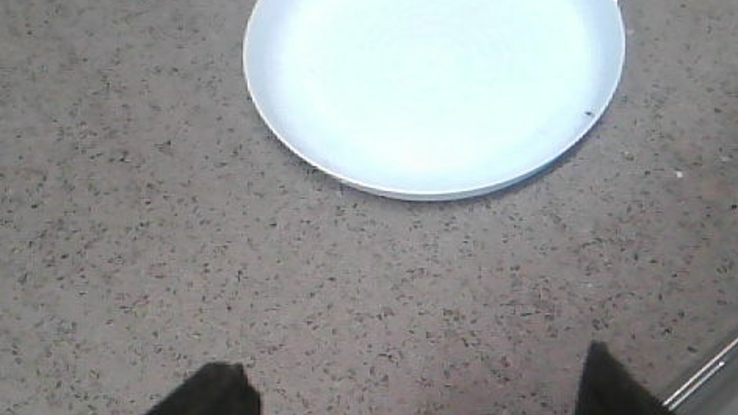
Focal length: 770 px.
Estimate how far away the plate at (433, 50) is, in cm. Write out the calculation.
Physical size: about 18.2 cm
Opposite edges: (243, 54), (622, 54)
Size in pixels = 622 - 243 = 379 px
Depth = focal length * physical size / size in pixels = 770 * 18.2 / 379 = 37.0 cm
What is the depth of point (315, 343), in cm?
31.8
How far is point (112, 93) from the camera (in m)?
0.39
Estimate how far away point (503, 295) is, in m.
0.32
